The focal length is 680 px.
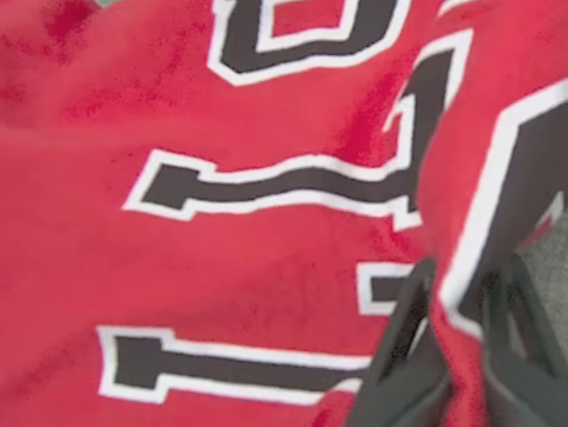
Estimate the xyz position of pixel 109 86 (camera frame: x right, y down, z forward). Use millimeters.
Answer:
(-36, -27, 158)

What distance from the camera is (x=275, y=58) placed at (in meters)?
0.140

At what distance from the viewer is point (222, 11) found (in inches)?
5.90

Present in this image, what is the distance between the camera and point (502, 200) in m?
0.083

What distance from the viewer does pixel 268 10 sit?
0.144 m

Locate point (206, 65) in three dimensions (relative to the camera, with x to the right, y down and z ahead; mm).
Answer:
(-15, -31, 149)

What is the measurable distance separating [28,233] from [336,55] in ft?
0.228

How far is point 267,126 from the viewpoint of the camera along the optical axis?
0.448ft

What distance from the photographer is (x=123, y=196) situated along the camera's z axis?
0.469 ft

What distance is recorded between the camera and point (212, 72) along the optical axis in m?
0.148

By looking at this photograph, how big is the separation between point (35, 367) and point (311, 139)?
6.5 cm

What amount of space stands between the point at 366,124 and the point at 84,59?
0.236 ft

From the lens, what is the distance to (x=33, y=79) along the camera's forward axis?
0.169m

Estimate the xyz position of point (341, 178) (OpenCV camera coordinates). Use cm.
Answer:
(1.0, -0.6, 12.1)

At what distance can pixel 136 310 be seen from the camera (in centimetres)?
13.1
